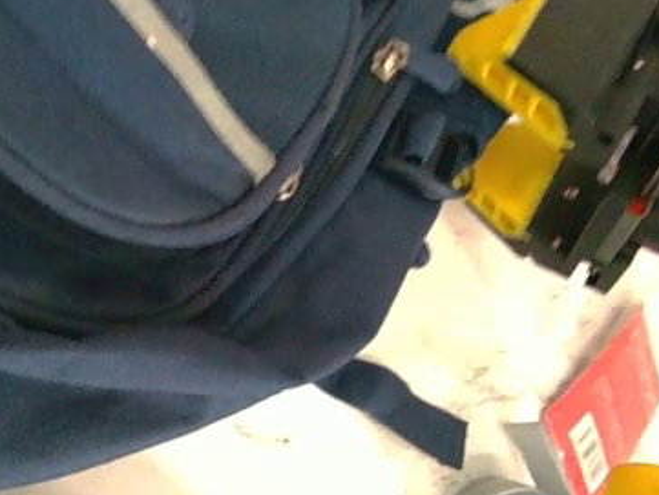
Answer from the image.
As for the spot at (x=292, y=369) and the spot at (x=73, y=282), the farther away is the spot at (x=292, y=369).
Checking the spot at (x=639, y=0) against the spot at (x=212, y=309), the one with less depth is the spot at (x=212, y=309).
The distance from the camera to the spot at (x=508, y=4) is 0.31m.
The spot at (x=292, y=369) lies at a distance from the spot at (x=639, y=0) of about 0.18m.
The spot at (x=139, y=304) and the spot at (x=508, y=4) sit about 0.21m from each other.
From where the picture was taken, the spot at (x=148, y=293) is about 0.19m away.
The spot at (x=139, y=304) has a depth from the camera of 0.19m.
